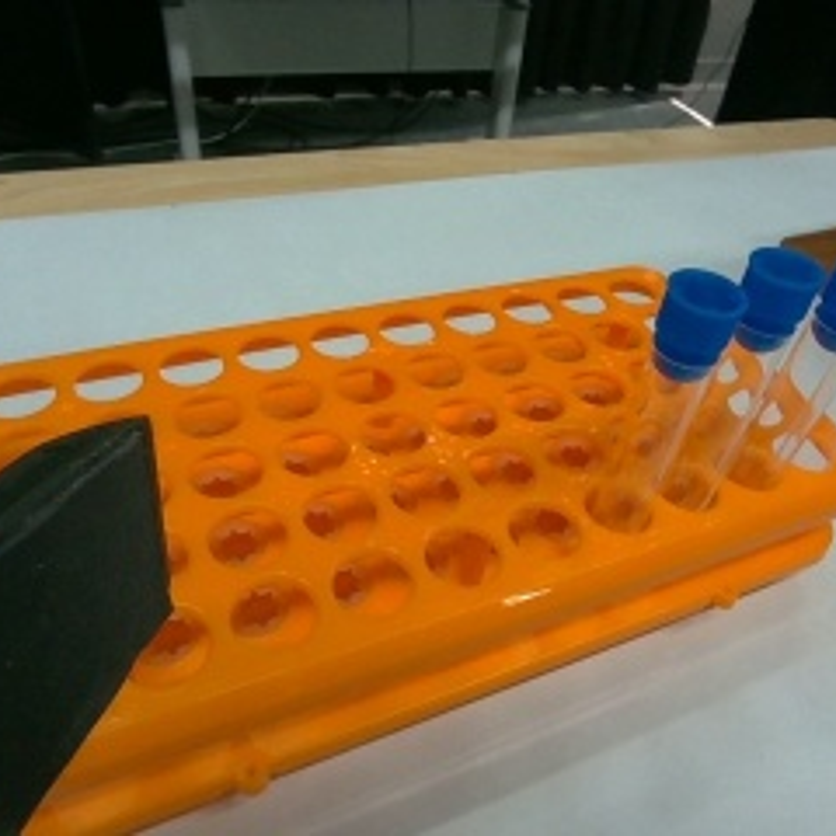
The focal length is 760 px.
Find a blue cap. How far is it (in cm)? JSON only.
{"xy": [701, 308], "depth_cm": 15.5}
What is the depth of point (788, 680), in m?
0.220
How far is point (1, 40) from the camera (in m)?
1.433
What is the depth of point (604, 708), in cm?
20.7
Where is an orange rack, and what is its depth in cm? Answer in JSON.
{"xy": [398, 569], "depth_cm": 17.5}
